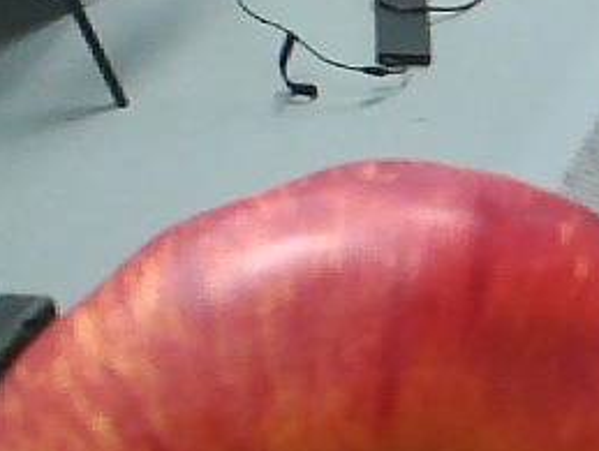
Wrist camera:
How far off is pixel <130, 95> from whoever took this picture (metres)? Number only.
1.98
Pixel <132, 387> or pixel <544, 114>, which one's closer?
pixel <132, 387>
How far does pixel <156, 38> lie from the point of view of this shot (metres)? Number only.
2.10
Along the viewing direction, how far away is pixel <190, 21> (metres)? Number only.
2.13
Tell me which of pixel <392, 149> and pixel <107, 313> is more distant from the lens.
pixel <392, 149>
